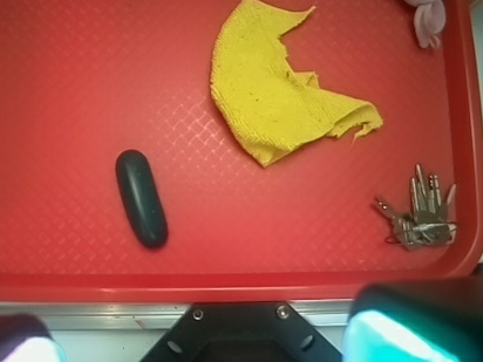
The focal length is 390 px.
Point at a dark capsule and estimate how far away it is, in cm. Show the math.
Position in the image: (141, 199)
Endpoints: (126, 152), (156, 249)
Apparent size = √((156 - 126)² + (249 - 152)²) = 102 px
Physical size ≈ 7.1 cm
Depth = focal length · physical size / apparent size = 390 · 7.1 / 102 = 27.1 cm
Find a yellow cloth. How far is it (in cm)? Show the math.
Position in the image: (281, 88)
Endpoints: (236, 9), (316, 140)
Apparent size = √((316 - 236)² + (140 - 9)²) = 153 px
Physical size ≈ 11.2 cm
Depth = focal length · physical size / apparent size = 390 · 11.2 / 153 = 28.5 cm
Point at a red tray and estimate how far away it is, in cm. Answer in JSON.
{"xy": [205, 268], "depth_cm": 28.2}
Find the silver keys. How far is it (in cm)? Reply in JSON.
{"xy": [420, 216], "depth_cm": 28.1}
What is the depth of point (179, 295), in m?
0.269
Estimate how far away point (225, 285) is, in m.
0.271
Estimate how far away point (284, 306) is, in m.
0.265
